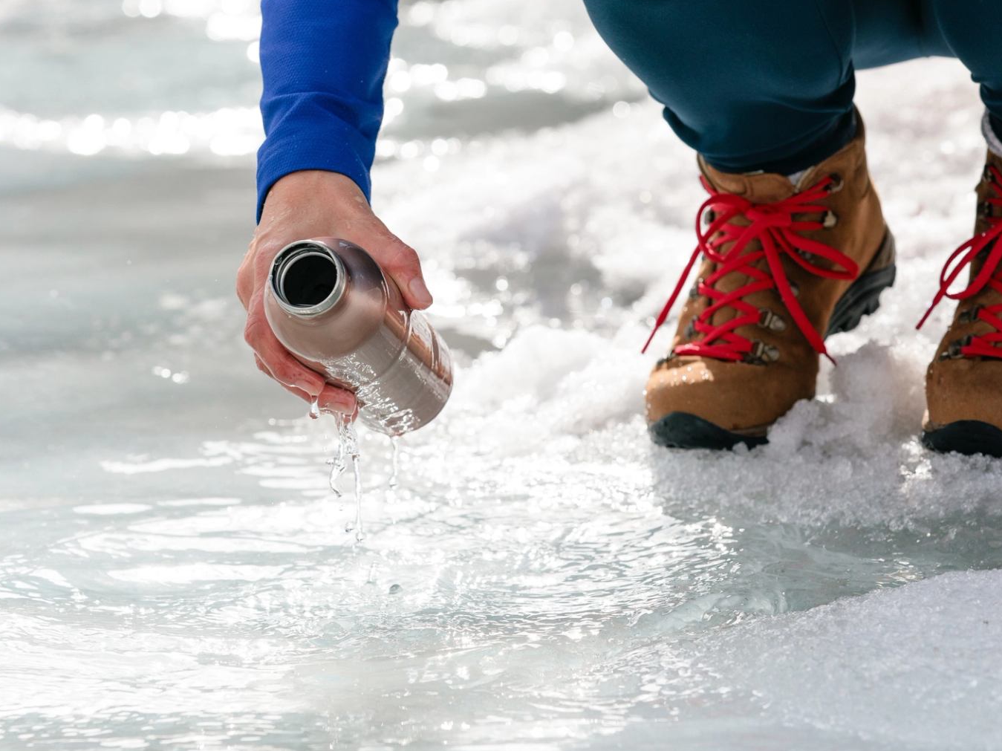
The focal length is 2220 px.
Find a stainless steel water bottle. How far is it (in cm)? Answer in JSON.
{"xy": [358, 333], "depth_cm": 127.2}
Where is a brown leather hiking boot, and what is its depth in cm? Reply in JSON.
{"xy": [767, 297], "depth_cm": 159.3}
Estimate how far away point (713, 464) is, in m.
1.537
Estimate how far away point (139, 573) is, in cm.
143.8
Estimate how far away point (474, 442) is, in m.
1.631
